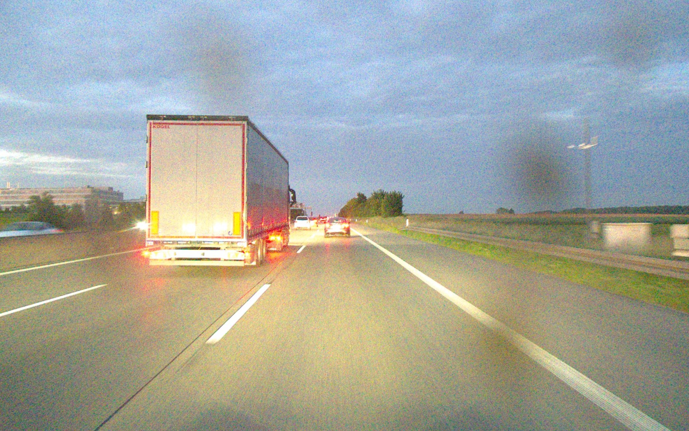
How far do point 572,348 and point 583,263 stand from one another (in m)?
9.82

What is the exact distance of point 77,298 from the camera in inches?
449

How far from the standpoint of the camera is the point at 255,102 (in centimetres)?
1395

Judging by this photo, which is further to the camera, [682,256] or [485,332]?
[682,256]

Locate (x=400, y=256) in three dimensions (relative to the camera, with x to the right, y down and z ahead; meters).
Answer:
(2.19, 1.53, 23.28)

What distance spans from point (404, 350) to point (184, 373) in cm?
256

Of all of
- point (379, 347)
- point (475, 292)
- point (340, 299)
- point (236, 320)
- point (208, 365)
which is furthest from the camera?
point (475, 292)

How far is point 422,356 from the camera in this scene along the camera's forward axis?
6.74 m

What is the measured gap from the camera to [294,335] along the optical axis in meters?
7.91

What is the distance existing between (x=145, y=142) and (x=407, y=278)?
7.13m

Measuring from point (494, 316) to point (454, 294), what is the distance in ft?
9.01

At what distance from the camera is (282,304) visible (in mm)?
10639

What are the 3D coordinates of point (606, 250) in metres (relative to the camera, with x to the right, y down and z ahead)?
(6.99, 0.89, 16.02)

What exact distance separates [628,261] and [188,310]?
920cm

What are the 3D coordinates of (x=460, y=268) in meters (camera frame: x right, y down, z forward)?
(3.56, 1.53, 18.37)

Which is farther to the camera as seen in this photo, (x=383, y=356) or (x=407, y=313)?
(x=407, y=313)

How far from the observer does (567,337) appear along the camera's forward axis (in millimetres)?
8003

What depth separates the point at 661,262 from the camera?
37.5 ft

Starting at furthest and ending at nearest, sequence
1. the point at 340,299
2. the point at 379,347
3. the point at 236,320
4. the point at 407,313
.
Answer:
1. the point at 340,299
2. the point at 407,313
3. the point at 236,320
4. the point at 379,347

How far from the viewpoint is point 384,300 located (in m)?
11.4

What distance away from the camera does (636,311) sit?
997cm

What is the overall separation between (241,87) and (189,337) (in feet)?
24.5

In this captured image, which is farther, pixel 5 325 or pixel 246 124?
pixel 246 124
